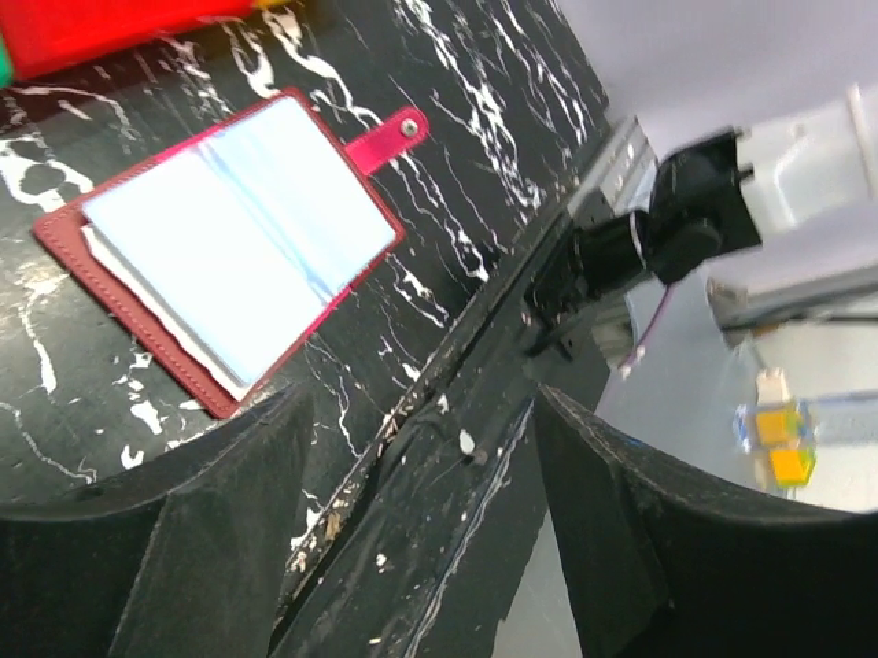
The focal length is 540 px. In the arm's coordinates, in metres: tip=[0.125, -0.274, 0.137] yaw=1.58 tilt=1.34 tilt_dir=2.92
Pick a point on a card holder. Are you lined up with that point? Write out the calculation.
Card holder: at (404, 130)
Going straight down, the gripper lands at: (229, 448)
Error right in the image ≈ 0.065 m
Error up in the image ≈ 0.192 m
Image right, in the arm's axes = (cos(yaw), sin(yaw)) = (cos(1.58), sin(1.58)) = (-0.009, 1.000)
Image up, in the arm's axes = (-sin(yaw), cos(yaw)) = (-1.000, -0.009)
Move = error right × image right + error up × image up = 0.065 × (-0.009, 1.000) + 0.192 × (-1.000, -0.009) = (-0.193, 0.063) m
New position = tip + move = (0.125, -0.274) + (-0.193, 0.063) = (-0.068, -0.211) m
Length of the move = √((-0.193)² + 0.063²) = 0.203 m
Lined up (within 0.02 m)? 0.203 ≥ 0.02, so no
